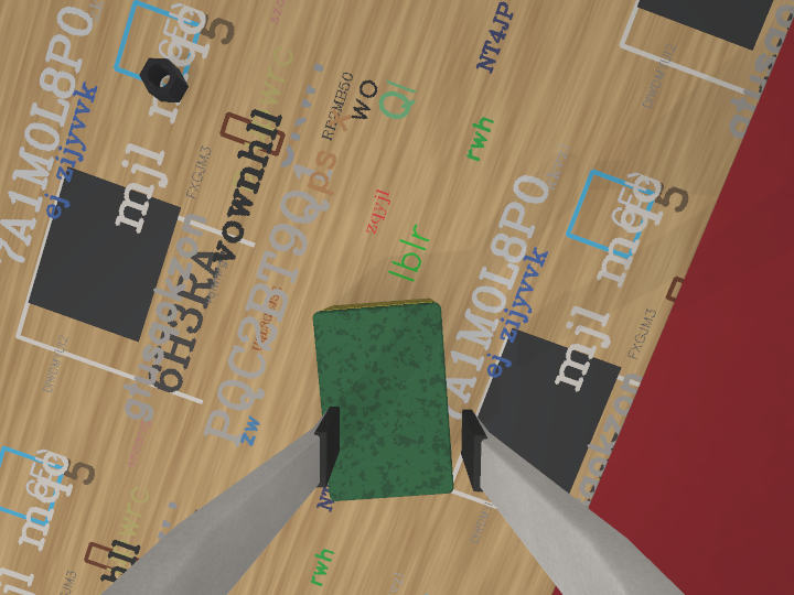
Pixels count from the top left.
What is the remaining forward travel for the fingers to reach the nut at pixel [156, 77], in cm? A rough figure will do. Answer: Approximately 4 centimeters
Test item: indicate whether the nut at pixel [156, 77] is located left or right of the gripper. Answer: Left
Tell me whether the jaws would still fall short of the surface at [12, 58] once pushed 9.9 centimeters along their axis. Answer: No
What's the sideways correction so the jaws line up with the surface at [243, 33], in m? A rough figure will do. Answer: Left 0.09 meters
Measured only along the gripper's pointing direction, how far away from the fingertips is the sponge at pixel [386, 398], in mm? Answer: Approximately 5 millimeters
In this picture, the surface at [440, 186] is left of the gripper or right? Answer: Right
